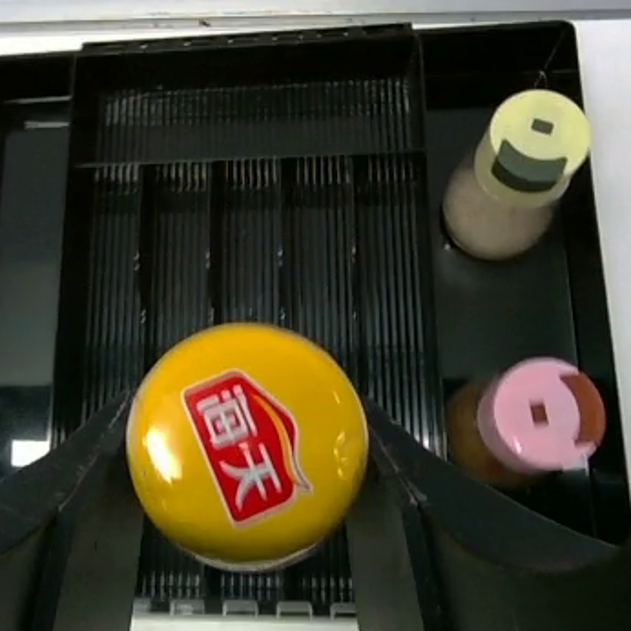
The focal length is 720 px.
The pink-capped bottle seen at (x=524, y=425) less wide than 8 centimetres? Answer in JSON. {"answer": true}
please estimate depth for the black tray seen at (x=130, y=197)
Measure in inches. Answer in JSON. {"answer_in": 17.9}
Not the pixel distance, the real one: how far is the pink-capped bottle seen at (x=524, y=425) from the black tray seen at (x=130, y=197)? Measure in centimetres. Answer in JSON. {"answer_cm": 27.0}
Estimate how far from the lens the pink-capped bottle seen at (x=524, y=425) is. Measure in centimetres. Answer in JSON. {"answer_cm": 31.0}
